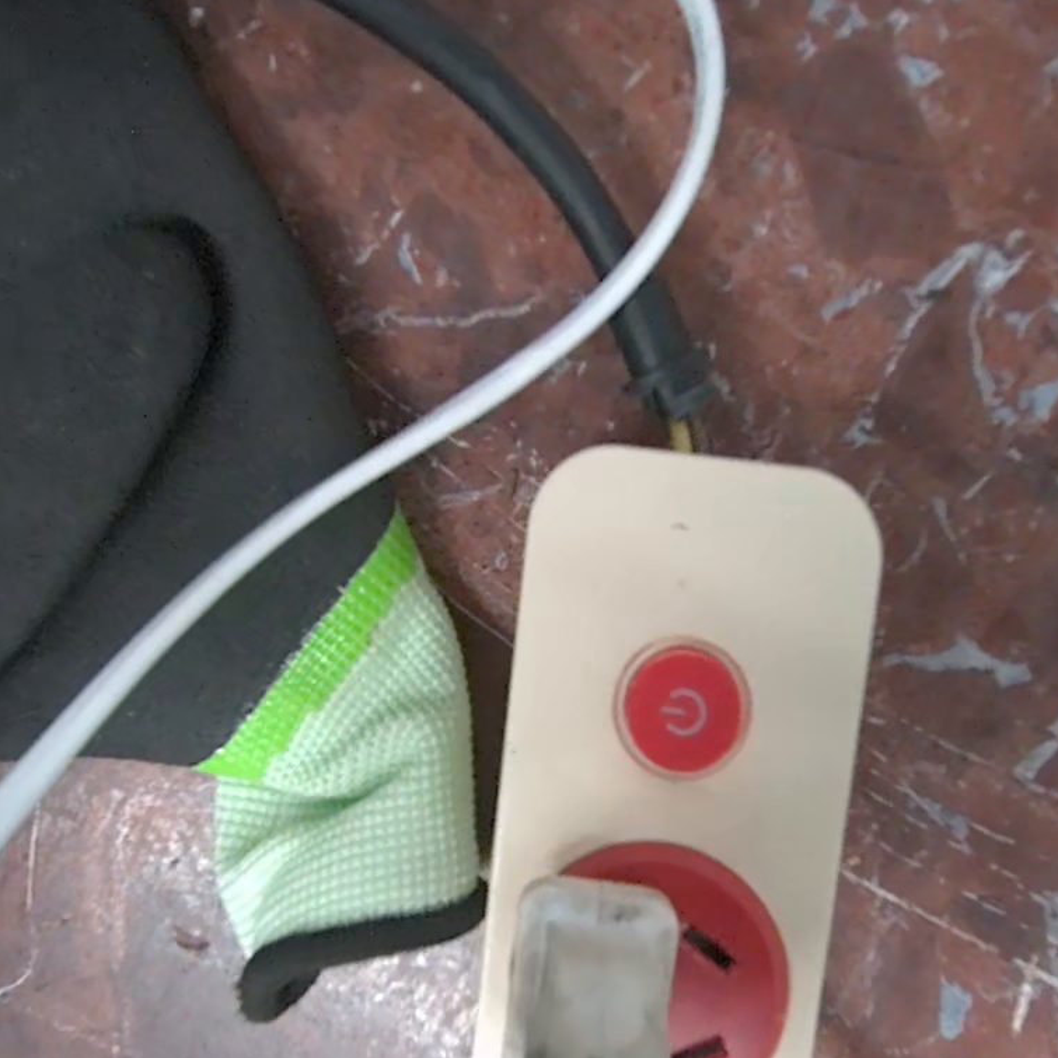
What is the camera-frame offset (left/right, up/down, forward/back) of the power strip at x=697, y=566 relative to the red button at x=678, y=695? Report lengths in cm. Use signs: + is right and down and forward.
[0.2, -1.6, -0.1]
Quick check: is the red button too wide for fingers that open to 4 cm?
Nope.
